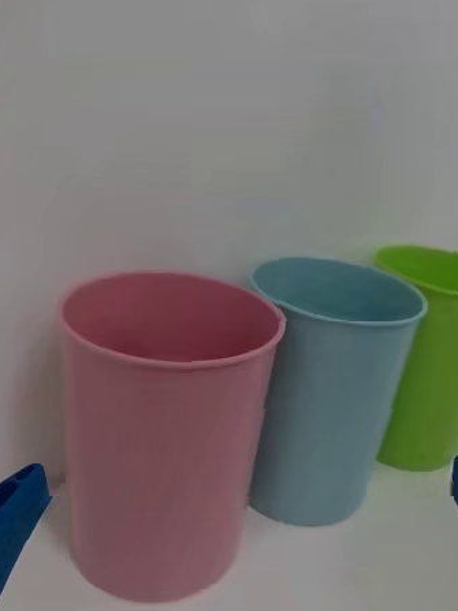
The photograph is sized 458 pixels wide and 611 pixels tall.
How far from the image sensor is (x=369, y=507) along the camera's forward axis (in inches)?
21.44

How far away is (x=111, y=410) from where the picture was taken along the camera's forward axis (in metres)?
0.35

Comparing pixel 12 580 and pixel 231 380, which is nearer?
pixel 231 380

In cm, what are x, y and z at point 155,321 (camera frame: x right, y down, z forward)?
(-6.4, 1.5, 47.6)

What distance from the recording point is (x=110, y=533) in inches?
15.82

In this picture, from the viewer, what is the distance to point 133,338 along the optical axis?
1.550 ft

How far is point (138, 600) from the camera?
423 millimetres

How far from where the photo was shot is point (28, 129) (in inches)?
15.57

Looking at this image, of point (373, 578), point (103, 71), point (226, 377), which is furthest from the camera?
point (373, 578)

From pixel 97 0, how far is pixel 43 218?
160mm

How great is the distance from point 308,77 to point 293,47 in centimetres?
3.1

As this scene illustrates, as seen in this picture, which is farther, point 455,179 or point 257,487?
point 455,179

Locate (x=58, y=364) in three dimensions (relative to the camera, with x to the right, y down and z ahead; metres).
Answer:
(-0.151, 0.052, 0.480)

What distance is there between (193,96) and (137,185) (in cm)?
8.6

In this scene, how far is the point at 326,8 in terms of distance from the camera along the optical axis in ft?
1.59

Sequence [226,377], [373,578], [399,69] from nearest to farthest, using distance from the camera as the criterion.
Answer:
[226,377]
[373,578]
[399,69]

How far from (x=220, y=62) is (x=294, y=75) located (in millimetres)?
78

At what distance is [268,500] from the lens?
20.22 inches

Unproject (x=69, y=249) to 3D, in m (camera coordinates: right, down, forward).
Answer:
(-0.129, -0.045, 0.445)

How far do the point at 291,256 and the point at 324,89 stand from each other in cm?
16.6

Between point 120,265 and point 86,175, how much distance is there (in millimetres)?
83

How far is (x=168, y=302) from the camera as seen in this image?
18.67 inches

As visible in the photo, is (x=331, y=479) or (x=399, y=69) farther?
(x=399, y=69)
